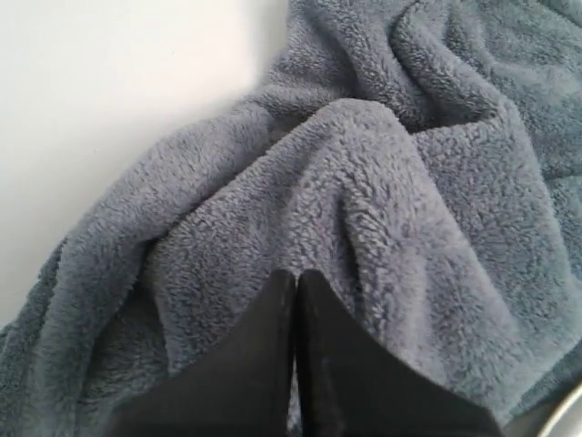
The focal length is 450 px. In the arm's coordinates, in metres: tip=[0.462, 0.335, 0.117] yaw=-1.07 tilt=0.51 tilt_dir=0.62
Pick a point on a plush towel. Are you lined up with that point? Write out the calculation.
Plush towel: pixel (382, 182)
Spot straight below the gripper: (303, 297)
Gap right in the image ≈ 0.026 m
Gap up in the image ≈ 0.044 m
Image right, in the arm's axes = (cos(yaw), sin(yaw)) = (cos(-1.07), sin(-1.07)) = (0.480, -0.877)
Image up, in the arm's axes = (-sin(yaw), cos(yaw)) = (0.877, 0.480)
Move = gap right × image right + gap up × image up = 0.026 × (0.480, -0.877) + 0.044 × (0.877, 0.480) = (0.051, -0.002) m
New position = tip + move = (0.462, 0.335) + (0.051, -0.002) = (0.513, 0.333) m
Length of the move = √(0.051² + (-0.002)²) = 0.051 m
Lined up (within 0.02 m)? 0.051 ≥ 0.02, so no
